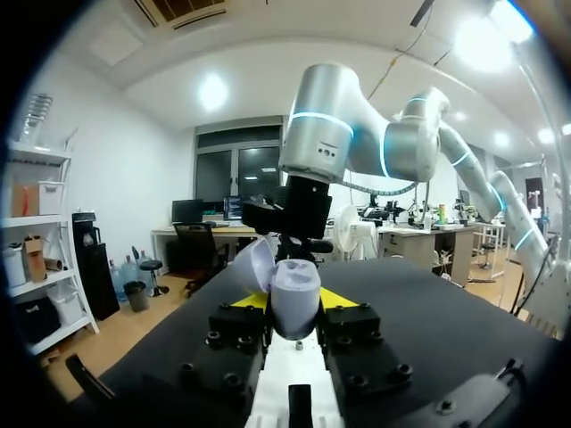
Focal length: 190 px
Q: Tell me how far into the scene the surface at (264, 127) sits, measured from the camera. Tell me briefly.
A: The scene depth at the surface at (264, 127) is 2.94 metres.
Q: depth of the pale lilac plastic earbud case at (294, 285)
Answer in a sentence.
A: In this image, the depth of the pale lilac plastic earbud case at (294, 285) is roughly 0.09 metres.
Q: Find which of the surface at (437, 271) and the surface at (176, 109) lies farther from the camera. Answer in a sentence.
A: From the camera's viewpoint, the farther of the surface at (437, 271) and the surface at (176, 109) is the surface at (176, 109).
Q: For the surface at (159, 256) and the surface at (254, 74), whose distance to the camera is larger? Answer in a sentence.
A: Between the surface at (159, 256) and the surface at (254, 74), the object deeper in the scene is the surface at (159, 256).
